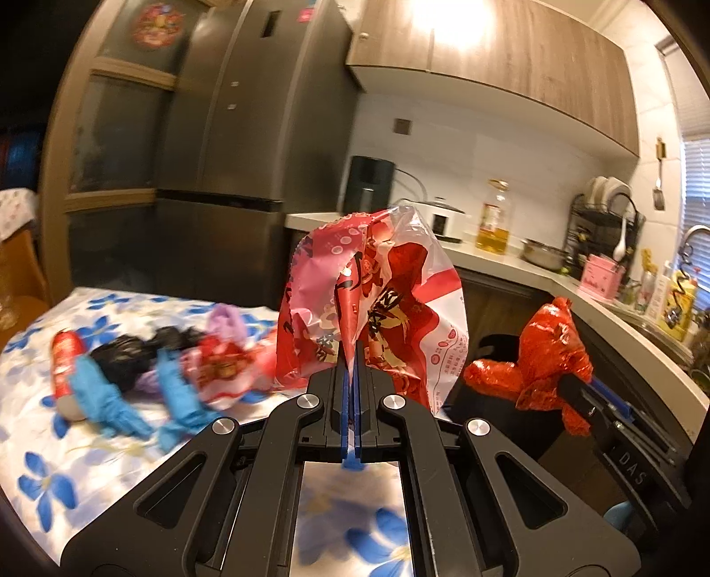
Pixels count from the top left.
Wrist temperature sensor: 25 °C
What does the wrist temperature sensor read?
25 °C

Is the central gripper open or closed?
Closed on a wrapper

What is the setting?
It's a kitchen, with a table covered in a white cloth with blue flowers.

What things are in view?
There are crumpled wrappers and bags, a red can, blue gloves or plastic, a fridge, cabinets, a bottle of yellow oil, a dish rack and two grippers.

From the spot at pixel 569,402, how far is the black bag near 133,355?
381 mm

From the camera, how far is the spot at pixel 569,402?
121 mm

